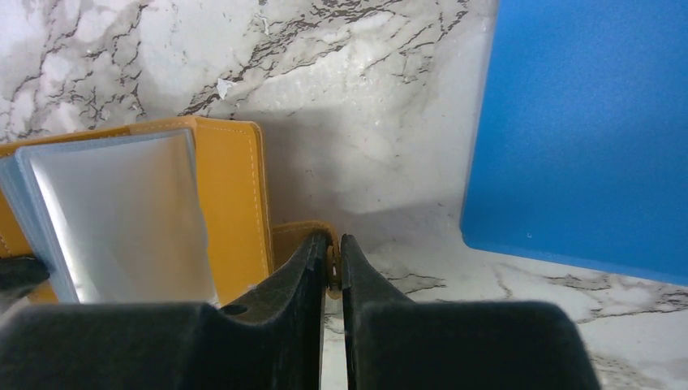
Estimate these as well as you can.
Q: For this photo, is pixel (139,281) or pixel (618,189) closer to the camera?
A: pixel (618,189)
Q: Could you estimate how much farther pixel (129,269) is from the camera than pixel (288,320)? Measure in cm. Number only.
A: 8.5
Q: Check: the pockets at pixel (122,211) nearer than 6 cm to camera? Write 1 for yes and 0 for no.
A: 0
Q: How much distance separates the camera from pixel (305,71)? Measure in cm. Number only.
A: 14.3
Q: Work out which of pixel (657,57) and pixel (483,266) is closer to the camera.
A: pixel (657,57)
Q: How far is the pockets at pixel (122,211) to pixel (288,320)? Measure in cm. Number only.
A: 11.7
